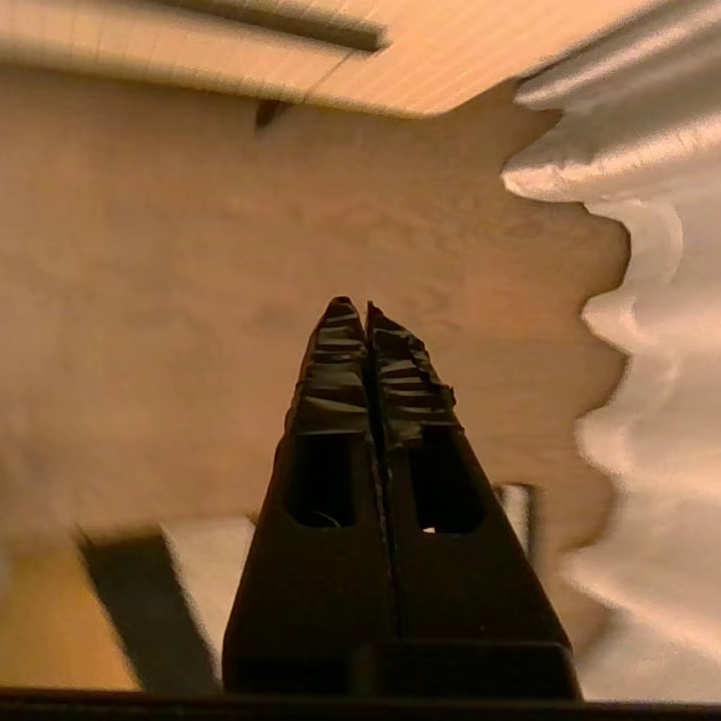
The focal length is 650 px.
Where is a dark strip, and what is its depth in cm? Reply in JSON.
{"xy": [126, 564], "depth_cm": 66.0}
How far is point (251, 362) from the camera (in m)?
0.720
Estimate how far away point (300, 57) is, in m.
0.550
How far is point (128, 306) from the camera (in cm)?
67.3
